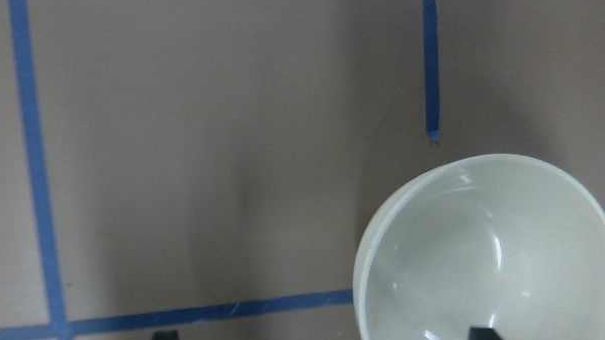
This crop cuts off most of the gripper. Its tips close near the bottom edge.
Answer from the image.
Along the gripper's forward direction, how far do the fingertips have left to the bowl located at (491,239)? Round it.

6 inches.

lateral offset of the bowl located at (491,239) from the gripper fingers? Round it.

Right: 5 inches.

